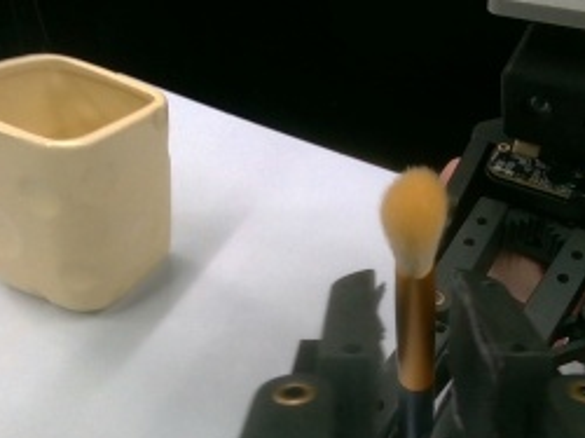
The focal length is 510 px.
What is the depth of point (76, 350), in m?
0.270
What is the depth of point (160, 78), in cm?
114.9
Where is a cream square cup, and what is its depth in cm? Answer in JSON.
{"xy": [50, 122], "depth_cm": 29.1}
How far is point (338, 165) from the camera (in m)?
0.484
